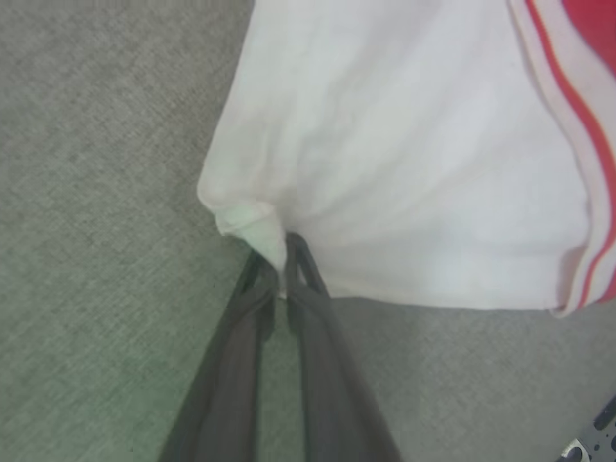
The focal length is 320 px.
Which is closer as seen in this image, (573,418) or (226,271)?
(226,271)

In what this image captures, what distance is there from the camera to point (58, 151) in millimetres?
76

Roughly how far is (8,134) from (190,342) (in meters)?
0.072

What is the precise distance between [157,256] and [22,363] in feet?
0.154

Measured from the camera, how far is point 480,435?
11.8 centimetres

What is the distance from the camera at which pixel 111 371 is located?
8.4 centimetres

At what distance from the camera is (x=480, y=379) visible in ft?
0.356

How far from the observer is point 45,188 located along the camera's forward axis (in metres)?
0.076

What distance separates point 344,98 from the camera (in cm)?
8.6

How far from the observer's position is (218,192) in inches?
3.27

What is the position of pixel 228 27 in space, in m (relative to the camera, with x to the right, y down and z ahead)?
(-0.021, -0.054, 0.079)

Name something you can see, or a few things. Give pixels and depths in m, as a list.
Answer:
- white sleeve [400,160]: 0.094 m

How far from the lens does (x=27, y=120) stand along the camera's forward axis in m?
0.074

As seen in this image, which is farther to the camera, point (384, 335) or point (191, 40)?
point (384, 335)

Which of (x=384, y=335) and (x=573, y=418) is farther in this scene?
(x=573, y=418)

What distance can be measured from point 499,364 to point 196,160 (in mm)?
117

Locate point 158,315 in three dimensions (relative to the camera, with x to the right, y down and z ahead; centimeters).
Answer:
(-4.1, 2.3, 8.5)

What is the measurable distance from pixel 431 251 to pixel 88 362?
0.342ft
